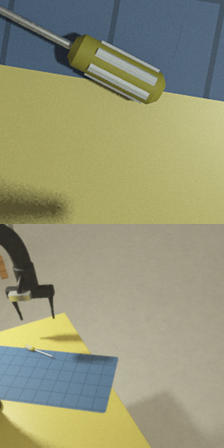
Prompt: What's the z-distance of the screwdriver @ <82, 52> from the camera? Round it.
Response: 8 inches.

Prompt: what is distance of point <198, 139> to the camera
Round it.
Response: 9 inches.

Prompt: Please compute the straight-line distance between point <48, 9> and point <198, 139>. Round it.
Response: 3 inches.

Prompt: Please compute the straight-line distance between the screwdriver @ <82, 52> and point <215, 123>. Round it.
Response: 3 inches.

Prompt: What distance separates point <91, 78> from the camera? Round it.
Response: 8 inches.

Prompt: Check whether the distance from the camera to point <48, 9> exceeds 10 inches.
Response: No.

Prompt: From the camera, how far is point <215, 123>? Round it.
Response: 9 inches.

